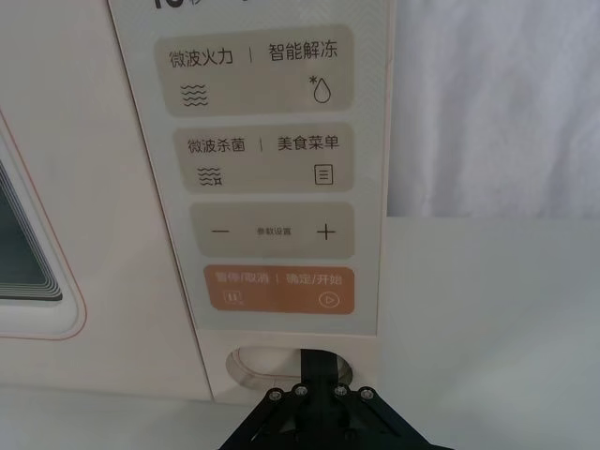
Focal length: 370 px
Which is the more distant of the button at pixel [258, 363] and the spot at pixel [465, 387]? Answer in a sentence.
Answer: I'd go with the spot at pixel [465, 387].
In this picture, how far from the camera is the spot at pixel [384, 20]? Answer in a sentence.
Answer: It's 0.097 metres away.
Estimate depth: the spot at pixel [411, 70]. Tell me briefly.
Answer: Roughly 0.377 metres.
